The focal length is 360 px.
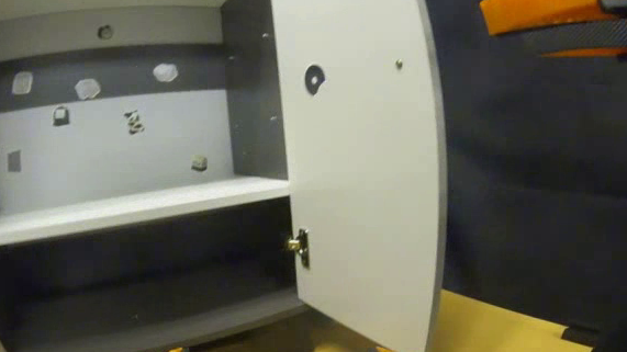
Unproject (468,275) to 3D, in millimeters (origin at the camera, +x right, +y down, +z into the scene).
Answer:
(517, 358, 1031)

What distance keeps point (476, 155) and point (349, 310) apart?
2.544 ft

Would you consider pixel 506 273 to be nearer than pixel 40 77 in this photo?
No

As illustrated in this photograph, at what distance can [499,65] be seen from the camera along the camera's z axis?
957 mm

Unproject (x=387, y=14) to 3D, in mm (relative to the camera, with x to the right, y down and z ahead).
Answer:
(76, -182, 310)

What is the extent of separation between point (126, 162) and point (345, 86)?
471mm

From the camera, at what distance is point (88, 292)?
1.707 ft

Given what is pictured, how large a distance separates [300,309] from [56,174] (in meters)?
0.525

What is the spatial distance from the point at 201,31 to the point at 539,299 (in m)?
1.490

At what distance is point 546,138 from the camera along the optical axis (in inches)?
39.75

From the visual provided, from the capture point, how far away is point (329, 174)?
42.9 cm

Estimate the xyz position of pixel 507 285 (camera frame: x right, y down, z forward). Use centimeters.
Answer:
(70.0, 41.8, 104.9)

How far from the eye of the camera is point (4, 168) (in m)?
0.464

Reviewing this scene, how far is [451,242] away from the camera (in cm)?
103.6

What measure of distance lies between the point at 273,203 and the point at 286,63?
0.270 m

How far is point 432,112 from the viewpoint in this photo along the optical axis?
0.956ft

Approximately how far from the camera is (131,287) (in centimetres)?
55.1

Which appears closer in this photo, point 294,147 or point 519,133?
point 294,147

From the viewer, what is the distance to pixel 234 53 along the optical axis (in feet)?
2.172

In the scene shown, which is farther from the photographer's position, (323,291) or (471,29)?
(471,29)

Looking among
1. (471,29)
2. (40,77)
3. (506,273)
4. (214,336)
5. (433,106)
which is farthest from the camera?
(506,273)

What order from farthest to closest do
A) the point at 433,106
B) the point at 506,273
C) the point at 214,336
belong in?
1. the point at 506,273
2. the point at 214,336
3. the point at 433,106

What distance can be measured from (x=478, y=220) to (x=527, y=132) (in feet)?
1.233
